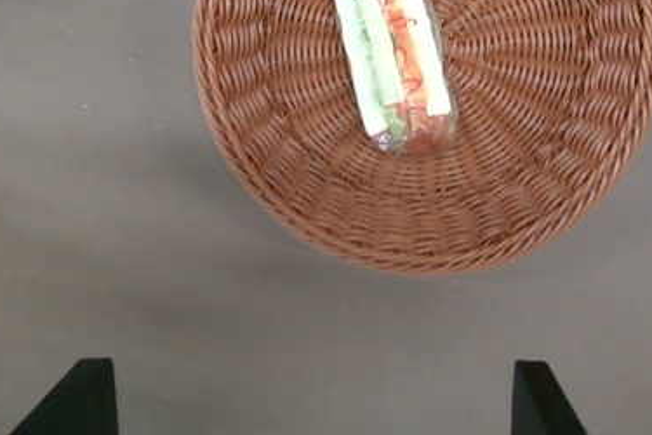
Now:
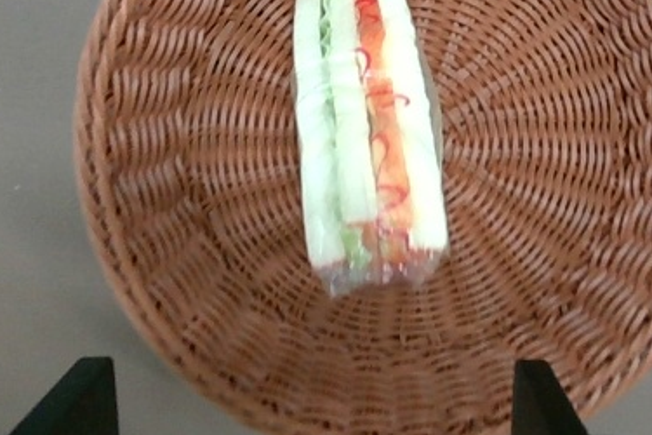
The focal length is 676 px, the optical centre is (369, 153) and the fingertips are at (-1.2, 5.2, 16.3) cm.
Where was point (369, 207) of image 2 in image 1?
[398, 94]
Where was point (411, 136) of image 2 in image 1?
[420, 45]
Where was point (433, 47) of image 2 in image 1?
out of view
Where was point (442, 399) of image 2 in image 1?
[475, 225]
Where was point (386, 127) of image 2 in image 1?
[403, 42]
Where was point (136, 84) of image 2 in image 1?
[230, 39]
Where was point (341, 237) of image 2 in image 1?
[384, 115]
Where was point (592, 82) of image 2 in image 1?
out of view
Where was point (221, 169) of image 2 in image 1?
[296, 90]
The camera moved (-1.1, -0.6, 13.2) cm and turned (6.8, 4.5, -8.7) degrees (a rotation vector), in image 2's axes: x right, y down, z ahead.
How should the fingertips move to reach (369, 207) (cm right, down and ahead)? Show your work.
In image 1: (398, 94)
Lens distortion: small
Without the rotation = (398, 94) rotated by (-6.8, -4.5, 8.7) degrees = (347, 175)
Shift in y = 175 - 207 = -32 px
Pixels from centre = 175 - 153 = 22 px
Depth = (focal length × move down - pixels from centre × move ahead) / shift = (676 × (-0.6) - 22 × 13.2) / (-32) = (-405.6 - 290.4) / (-32) = -696 / (-32) = 21.8 cm
Right of the camera = (x - centre x) × depth / focal length = (369 - 369) × 21.8 / 676 = 0.0 cm
Down from the camera = (y - centre y) × depth / focal length = (207 - 153) × 21.8 / 676 = 1.7 cm
From the fingertips = (right, down, depth) - fingertips = (0.0, 1.7, 21.8) - (-1.2, 5.2, 16.3) = (1.2, -3.5, 5.5) cm
Between the fingers? no
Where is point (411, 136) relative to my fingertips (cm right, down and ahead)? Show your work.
In image 1: (420, 45)
Lens distortion: small
Without the rotation = (420, 45) rotated by (-6.8, -4.5, 8.7) degrees = (376, 131)
Shift in x = 376 - 411 = -35 px
Pixels from centre = 376 - 369 = 7 px
Depth = (focal length × move right - pixels from centre × move ahead) / shift = (676 × (-1.1) - 7 × 13.2) / (-35) = (-743.6 - 92.4) / (-35) = -836 / (-35) = 23.9 cm
Right of the camera = (x - centre x) × depth / focal length = (411 - 369) × 23.9 / 676 = 1.5 cm
Down from the camera = (y - centre y) × depth / focal length = (136 - 153) × 23.9 / 676 = -0.6 cm
From the fingertips = (right, down, depth) - fingertips = (1.5, -0.6, 23.9) - (-1.2, 5.2, 16.3) = (2.7, -5.8, 7.6) cm
Between the fingers? no
